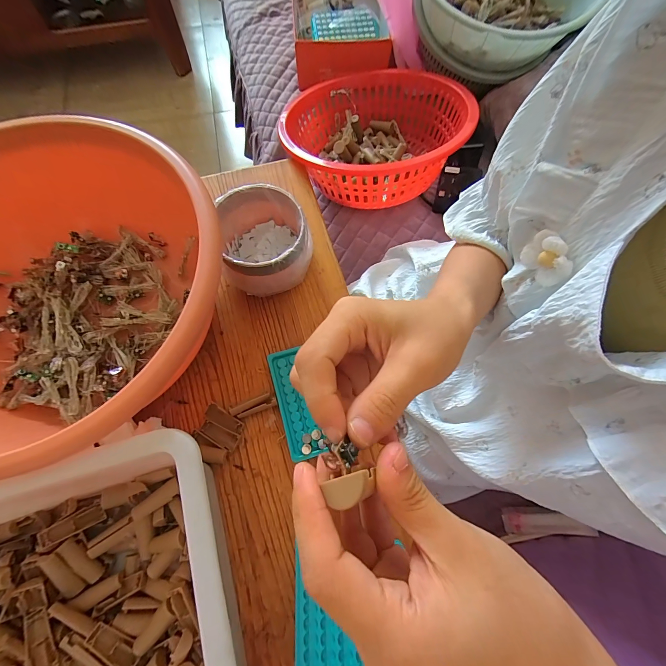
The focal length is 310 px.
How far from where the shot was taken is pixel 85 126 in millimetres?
327

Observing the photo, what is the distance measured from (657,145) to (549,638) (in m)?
0.235

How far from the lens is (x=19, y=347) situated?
1.143 ft

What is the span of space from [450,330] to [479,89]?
69.0cm

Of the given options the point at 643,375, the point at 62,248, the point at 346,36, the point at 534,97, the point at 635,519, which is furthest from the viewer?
the point at 346,36

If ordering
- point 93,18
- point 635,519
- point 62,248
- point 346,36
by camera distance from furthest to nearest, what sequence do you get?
point 93,18 → point 346,36 → point 62,248 → point 635,519

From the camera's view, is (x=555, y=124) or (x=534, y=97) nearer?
(x=555, y=124)

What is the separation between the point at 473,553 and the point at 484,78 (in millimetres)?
759

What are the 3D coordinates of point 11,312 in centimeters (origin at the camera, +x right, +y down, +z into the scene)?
(-38.7, -2.4, 36.9)

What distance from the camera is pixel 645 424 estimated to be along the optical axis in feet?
0.639

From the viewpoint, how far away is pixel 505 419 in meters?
0.323

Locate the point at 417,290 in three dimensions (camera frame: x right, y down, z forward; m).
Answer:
(0.113, -0.057, 0.410)

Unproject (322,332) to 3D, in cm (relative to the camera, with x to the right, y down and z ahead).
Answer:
(-0.5, 0.0, 14.0)

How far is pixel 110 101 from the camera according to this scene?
117.6 centimetres

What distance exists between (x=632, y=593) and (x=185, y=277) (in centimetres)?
59.3

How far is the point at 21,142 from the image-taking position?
328 millimetres

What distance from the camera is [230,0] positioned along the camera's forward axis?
793 mm

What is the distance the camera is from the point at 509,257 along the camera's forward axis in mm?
278

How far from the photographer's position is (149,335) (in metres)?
0.373

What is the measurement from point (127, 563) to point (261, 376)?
0.750 feet

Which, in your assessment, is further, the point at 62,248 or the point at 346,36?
the point at 346,36

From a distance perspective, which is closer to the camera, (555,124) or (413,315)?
(413,315)

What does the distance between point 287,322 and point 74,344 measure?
24.5 centimetres
